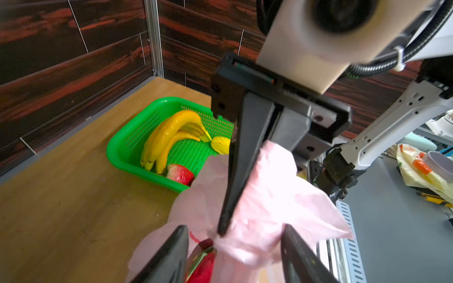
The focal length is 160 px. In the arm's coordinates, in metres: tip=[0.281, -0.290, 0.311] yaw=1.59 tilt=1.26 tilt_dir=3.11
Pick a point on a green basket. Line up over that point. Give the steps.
Green basket: pixel (189, 153)
Going straight down, the gripper lands at: (232, 236)
Gap right in the image: about -0.081 m
Gap up in the image: about 0.294 m
Image right, in the arm's axes = (cos(yaw), sin(yaw)) = (cos(1.59), sin(1.59)) = (-0.019, 1.000)
Image up, in the arm's axes = (-sin(yaw), cos(yaw)) = (-1.000, -0.019)
Move = gap right * image right + gap up * image up = -0.081 * (-0.019, 1.000) + 0.294 * (-1.000, -0.019) = (-0.292, -0.087) m
New position = tip + move = (0.281, -0.290) + (-0.292, -0.087) = (-0.011, -0.377) m
Distance to move = sqrt((-0.292)^2 + (-0.087)^2) = 0.305 m
Lined up to begin with (within 0.02 m)? 0.305 >= 0.02, so no
